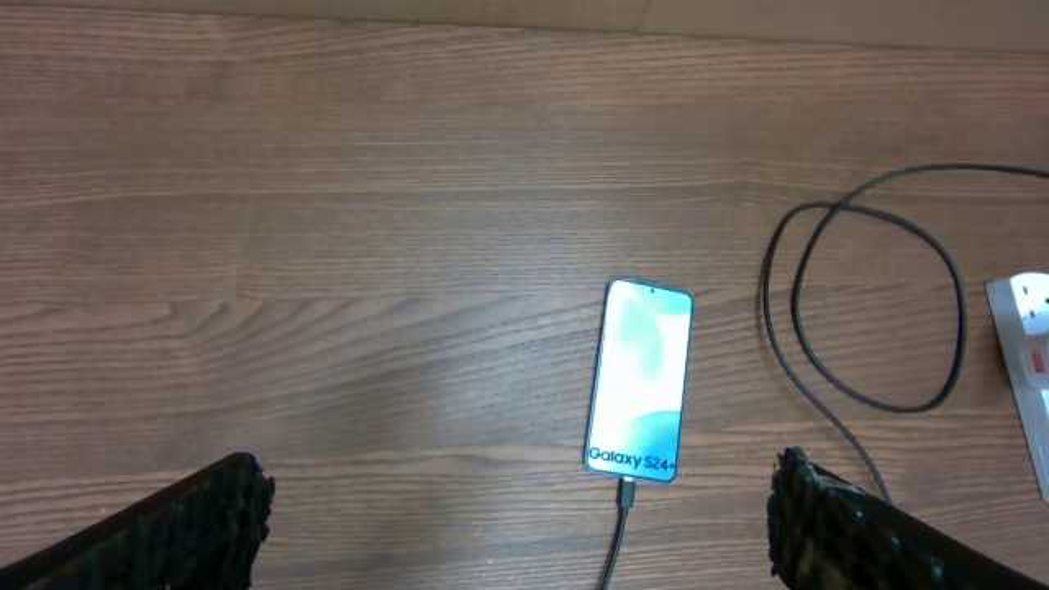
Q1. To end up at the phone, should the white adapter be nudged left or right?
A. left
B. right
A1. A.

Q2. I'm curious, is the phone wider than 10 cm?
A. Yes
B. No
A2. B.

